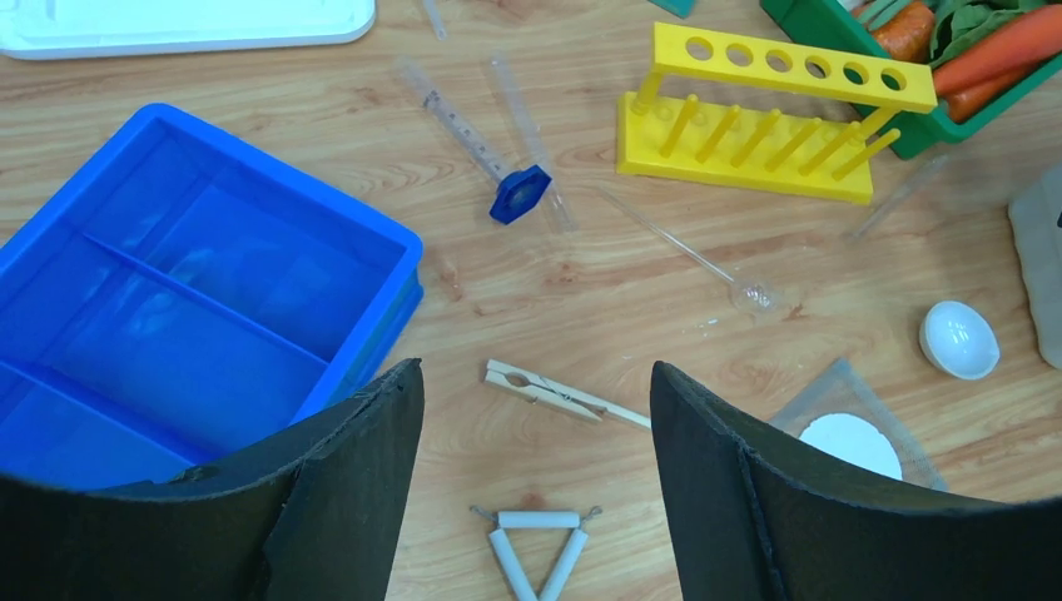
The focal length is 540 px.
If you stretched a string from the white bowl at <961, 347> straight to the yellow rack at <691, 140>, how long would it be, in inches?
around 11.0in
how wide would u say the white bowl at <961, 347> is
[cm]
around 6.6cm
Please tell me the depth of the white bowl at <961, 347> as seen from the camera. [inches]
around 17.2in
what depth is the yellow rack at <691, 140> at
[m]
around 0.467m
